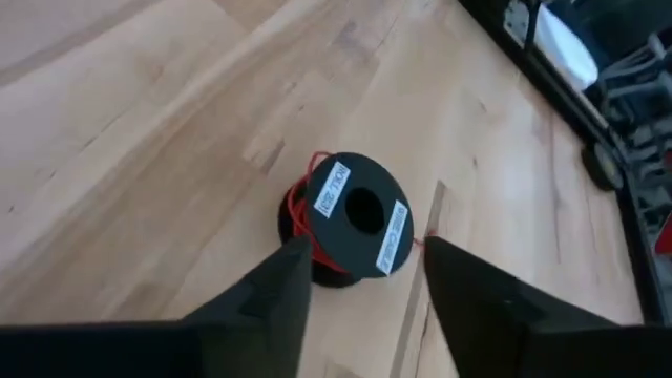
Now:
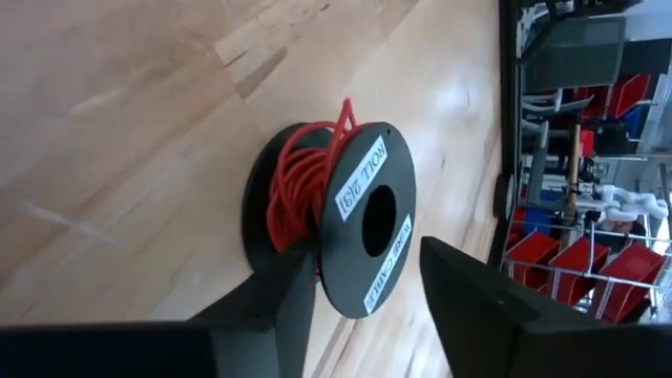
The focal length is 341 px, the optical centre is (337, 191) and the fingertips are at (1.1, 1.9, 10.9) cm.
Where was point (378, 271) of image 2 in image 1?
[382, 243]
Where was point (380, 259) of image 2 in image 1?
[380, 235]
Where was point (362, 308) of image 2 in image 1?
[377, 270]
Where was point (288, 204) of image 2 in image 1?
[295, 218]
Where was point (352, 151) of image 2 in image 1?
[317, 177]
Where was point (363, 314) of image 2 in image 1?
[381, 274]
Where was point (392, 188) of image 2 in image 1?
[367, 188]
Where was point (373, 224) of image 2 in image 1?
[360, 214]
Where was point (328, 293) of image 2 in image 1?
[334, 262]
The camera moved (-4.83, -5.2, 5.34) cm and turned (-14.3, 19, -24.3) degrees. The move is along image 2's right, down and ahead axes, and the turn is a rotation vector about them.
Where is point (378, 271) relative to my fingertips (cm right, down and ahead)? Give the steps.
Same point in image 1: (382, 243)
Lens distortion: small
Without the rotation = (382, 243) rotated by (14.3, -19, 24.3) degrees = (263, 149)
Disparity in y = 149 − 271 = -122 px
Pixels from centre = 149 − 191 = -42 px
Depth = (focal length × move down − pixels from centre × move ahead) ÷ disparity = (341 × (-5.2) − (-42) × 5.34) ÷ (-122) = (-1773.2 − (-224.28)) ÷ (-122) = -1548.92 ÷ (-122) = 12.7 cm
Right of the camera = (x − centre x) × depth ÷ focal length = (378 − 337) × 12.7 ÷ 341 = 1.5 cm
Down from the camera = (y − centre y) × depth ÷ focal length = (271 − 191) × 12.7 ÷ 341 = 3.0 cm
Offset = (right, down, depth) − fingertips = (1.5, 3.0, 12.7) − (1.1, 1.9, 10.9) = (0.4, 1.1, 1.8) cm
Between the fingers? maybe
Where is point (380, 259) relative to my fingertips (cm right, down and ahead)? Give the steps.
Same point in image 1: (380, 235)
Lens distortion: small
Without the rotation = (380, 235) rotated by (14.3, -19, 24.3) degrees = (264, 141)
Disparity in y = 141 − 259 = -118 px
Pixels from centre = 141 − 191 = -50 px
Depth = (focal length × move down − pixels from centre × move ahead) ÷ disparity = (341 × (-5.2) − (-50) × 5.34) ÷ (-118) = (-1773.2 − (-267)) ÷ (-118) = -1506.2 ÷ (-118) = 12.8 cm
Right of the camera = (x − centre x) × depth ÷ focal length = (380 − 337) × 12.8 ÷ 341 = 1.6 cm
Down from the camera = (y − centre y) × depth ÷ focal length = (259 − 191) × 12.8 ÷ 341 = 2.6 cm
Offset = (right, down, depth) − fingertips = (1.6, 2.6, 12.8) − (1.1, 1.9, 10.9) = (0.5, 0.7, 1.9) cm
Between the fingers? maybe
